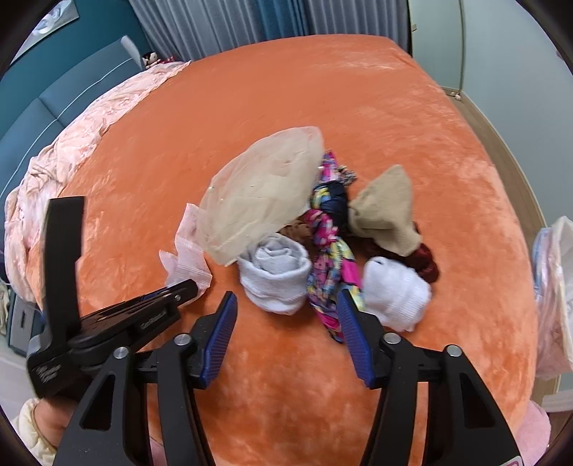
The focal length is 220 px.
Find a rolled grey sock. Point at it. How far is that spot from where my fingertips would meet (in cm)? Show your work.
Where the fingertips would meet: at (289, 302), depth ≈ 12.9 cm
Rolled grey sock: at (276, 272), depth ≈ 15.2 cm
Ahead = object depth − fingertip depth = 15.2 − 12.9 = 2.3 cm
Right of the fingertips ≈ -0.9 cm
Down from the fingertips ≈ -1.5 cm
Total distance = √(ahead² + right² + down²) = √(2.3² + (-0.9)² + (-1.5)²) = 2.9 cm
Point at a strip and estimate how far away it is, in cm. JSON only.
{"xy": [186, 247], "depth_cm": 21.5}
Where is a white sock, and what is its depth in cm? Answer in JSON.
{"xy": [394, 294], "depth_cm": 14.1}
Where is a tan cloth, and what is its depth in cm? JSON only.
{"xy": [387, 212], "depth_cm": 14.3}
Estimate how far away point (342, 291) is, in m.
0.12
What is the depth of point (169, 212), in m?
0.30
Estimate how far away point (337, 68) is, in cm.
48.8
